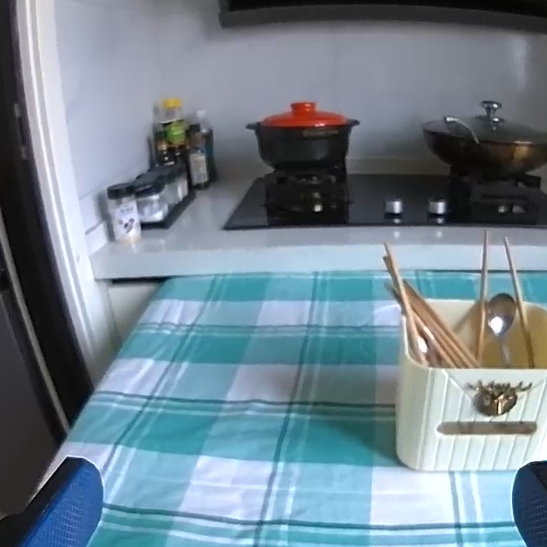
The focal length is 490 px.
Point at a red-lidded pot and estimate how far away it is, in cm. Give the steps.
Pixel: (306, 136)
Opposite edges: (257, 139), (350, 132)
Size in pixels = sqrt((350 - 257)^2 + (139 - 132)^2) = 93 px
Real size: about 20.2 cm
Distance from the camera = focal length * real size / size in pixels = 490 * 20.2 / 93 = 106.4 cm
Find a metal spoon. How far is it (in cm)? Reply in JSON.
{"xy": [500, 312], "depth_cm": 49.0}
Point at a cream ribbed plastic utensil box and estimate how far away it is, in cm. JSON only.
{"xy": [443, 427], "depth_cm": 42.9}
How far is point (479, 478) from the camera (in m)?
0.444
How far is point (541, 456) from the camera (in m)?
0.439
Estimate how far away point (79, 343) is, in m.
0.889
